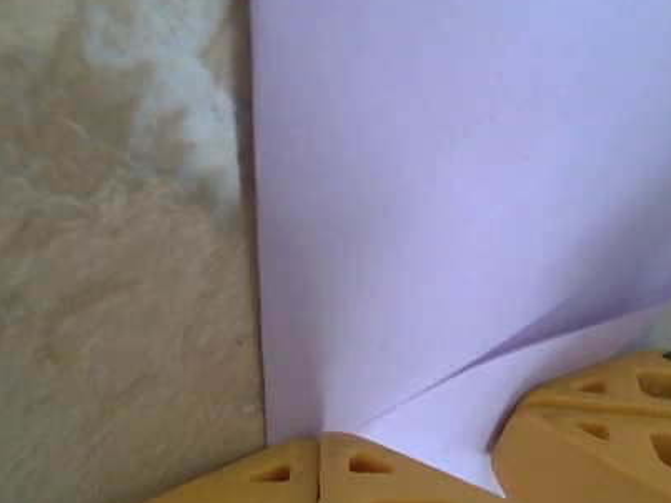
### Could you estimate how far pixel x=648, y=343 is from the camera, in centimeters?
~15.3 cm

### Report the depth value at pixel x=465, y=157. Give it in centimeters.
~8.3 cm

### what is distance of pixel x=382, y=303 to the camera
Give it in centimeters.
~8.8 cm

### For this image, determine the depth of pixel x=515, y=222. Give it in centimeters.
~9.7 cm

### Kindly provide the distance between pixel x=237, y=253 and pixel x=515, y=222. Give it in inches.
~1.8 in

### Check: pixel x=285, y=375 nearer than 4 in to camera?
Yes

